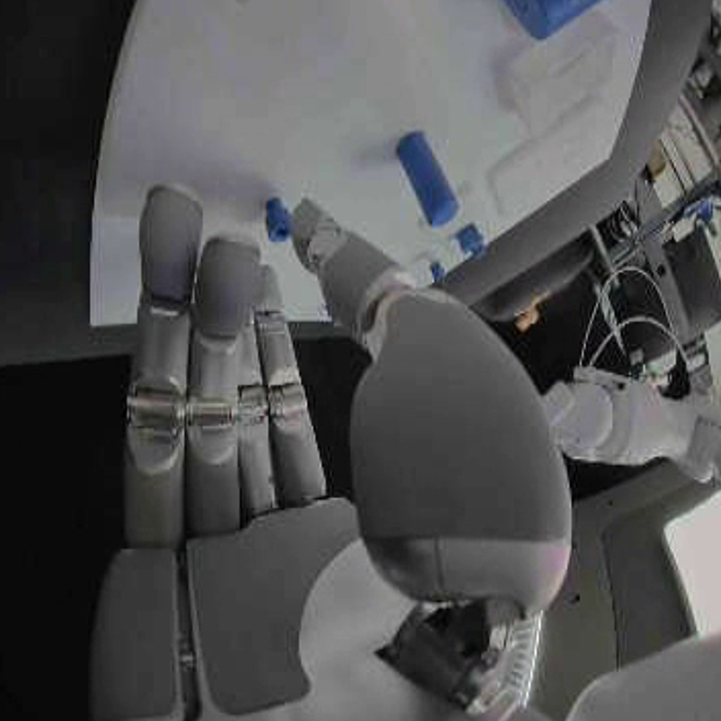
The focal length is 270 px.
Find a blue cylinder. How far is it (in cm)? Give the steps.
Position in the image: (427, 179)
Opposite edges: (404, 136), (447, 220)
Apparent size = √((447 - 404)² + (220 - 136)²) = 94 px
True size ≈ 4.1 cm
Depth = focal length · true size / apparent size = 270 · 4.1 / 94 = 11.8 cm
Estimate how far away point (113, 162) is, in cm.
7.8
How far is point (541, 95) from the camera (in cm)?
11.5
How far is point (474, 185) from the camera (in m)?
0.190
